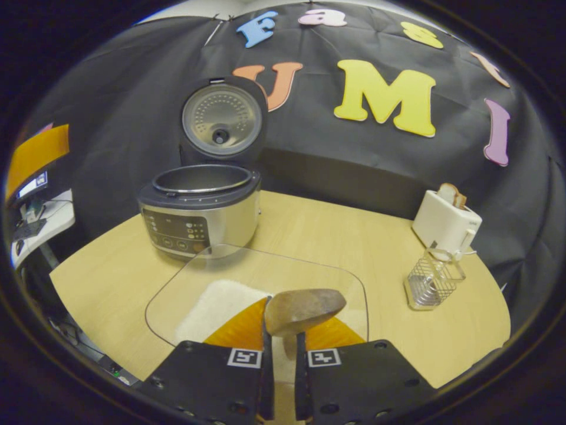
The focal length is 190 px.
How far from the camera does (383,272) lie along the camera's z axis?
347 mm

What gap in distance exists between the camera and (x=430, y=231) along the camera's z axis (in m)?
0.450

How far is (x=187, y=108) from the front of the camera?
0.370 metres

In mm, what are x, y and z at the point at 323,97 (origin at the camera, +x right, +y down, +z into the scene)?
(146, -481, 584)

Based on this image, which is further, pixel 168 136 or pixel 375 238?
pixel 168 136

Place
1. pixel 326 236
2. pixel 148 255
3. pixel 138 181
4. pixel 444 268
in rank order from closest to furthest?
1. pixel 444 268
2. pixel 148 255
3. pixel 326 236
4. pixel 138 181

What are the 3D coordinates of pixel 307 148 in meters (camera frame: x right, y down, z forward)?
(0.091, -0.270, 0.683)

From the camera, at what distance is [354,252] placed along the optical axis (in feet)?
1.349

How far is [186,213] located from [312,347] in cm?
25.0

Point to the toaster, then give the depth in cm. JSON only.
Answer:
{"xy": [444, 224], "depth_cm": 38.2}

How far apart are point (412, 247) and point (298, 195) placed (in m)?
0.478

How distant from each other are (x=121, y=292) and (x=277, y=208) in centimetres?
50.9

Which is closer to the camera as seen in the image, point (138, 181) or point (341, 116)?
point (341, 116)

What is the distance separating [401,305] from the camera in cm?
25.8

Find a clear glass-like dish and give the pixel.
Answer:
[259, 289]

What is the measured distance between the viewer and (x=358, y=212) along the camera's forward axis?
640mm

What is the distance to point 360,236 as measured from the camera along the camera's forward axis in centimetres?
48.2

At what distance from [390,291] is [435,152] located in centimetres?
55.2

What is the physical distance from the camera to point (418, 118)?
0.467m

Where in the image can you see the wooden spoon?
(305,310)
